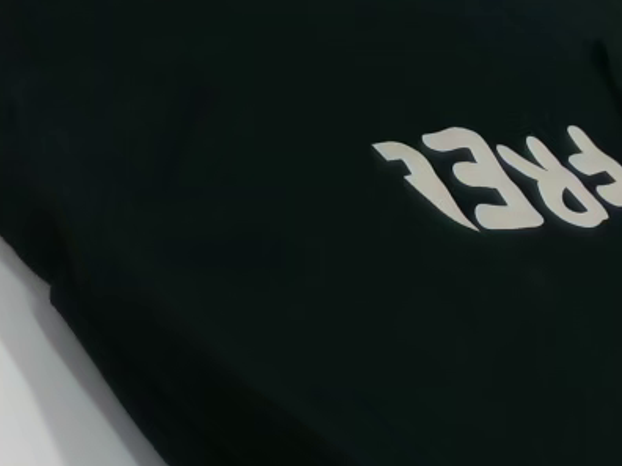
From the camera's viewpoint, is the shirt seen at (324,356) closer in than the surface at (501,49)? yes
How far is the surface at (302,237) from where the picture was taken, in m? Tell me briefly. About 0.307 m.
Camera distance of the surface at (589,436), in m? Tell me briefly. I'd say 0.299 m.
